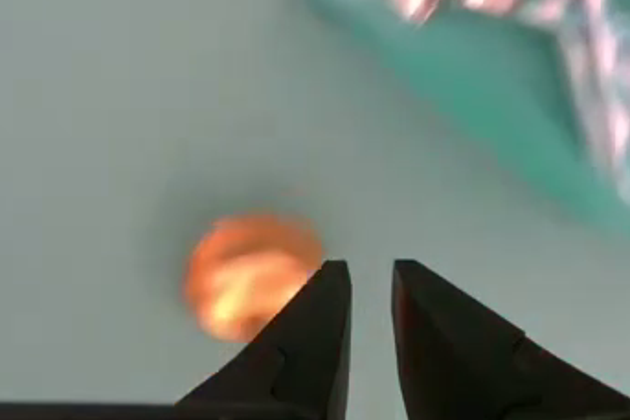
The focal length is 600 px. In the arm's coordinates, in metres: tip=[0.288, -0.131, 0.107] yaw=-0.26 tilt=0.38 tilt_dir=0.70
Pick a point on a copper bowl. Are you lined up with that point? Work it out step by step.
Copper bowl: pixel (248, 270)
Where the gripper would land: (269, 218)
Error right in the image ≈ -0.009 m
Error up in the image ≈ -0.017 m
Image right, in the arm's axes = (cos(yaw), sin(yaw)) = (cos(-0.26), sin(-0.26)) = (0.966, -0.257)
Image up, in the arm's axes = (-sin(yaw), cos(yaw)) = (0.257, 0.966)
Move = error right · image right + error up · image up = -0.009 · (0.966, -0.257) + (-0.017) · (0.257, 0.966) = (-0.013, -0.014) m
New position = tip + move = (0.288, -0.131) + (-0.013, -0.014) = (0.275, -0.145) m
Length of the move = √((-0.013)² + (-0.014)²) = 0.019 m
Lined up (within 0.02 m)? 0.019 < 0.02, so yes
